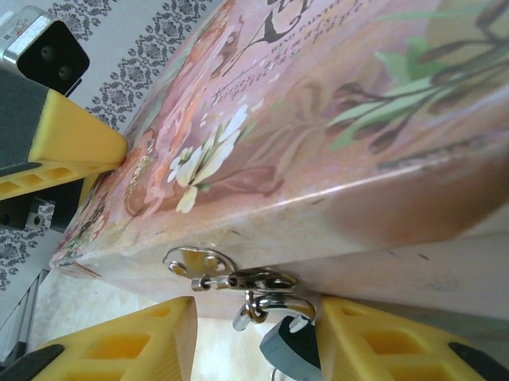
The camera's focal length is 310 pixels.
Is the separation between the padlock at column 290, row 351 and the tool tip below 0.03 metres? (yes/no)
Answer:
yes
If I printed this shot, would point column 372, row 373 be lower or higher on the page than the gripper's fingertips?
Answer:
lower
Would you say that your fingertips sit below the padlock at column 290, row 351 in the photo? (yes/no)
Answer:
no
